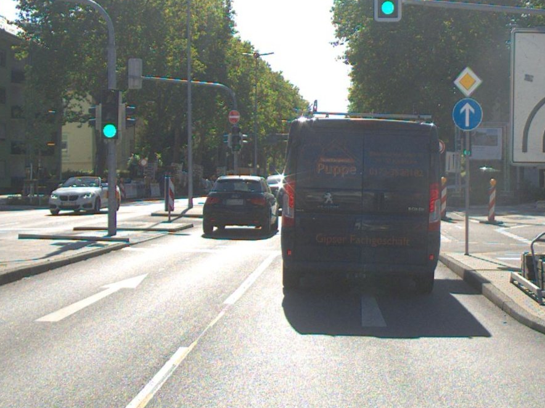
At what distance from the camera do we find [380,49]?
209ft

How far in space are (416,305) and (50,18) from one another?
65109 millimetres

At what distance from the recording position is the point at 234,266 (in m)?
16.4

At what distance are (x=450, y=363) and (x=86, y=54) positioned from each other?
64.3 meters

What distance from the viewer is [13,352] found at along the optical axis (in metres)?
8.21

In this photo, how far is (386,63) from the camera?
63.2m

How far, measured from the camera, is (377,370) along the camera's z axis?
25.5ft

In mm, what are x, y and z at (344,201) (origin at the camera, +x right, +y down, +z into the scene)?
(876, -26, 12152)

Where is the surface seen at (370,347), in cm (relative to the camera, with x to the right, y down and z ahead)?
(85, 118, 857)

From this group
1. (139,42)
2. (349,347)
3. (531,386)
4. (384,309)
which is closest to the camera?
(531,386)

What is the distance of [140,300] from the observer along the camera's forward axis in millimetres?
11850

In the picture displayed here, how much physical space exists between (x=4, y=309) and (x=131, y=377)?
426cm

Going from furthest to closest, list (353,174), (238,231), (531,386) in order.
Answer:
(238,231)
(353,174)
(531,386)

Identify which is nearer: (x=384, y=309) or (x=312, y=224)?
(x=384, y=309)

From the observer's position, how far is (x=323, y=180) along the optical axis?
12.1m

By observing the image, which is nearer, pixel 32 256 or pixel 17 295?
pixel 17 295

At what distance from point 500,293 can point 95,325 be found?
4952mm

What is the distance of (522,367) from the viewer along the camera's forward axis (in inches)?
304

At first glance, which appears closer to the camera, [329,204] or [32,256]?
[329,204]

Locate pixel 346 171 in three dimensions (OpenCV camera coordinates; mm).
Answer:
(910, -382, 12161)

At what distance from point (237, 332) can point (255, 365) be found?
5.54ft

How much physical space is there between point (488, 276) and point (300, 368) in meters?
6.82

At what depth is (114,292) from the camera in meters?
12.7
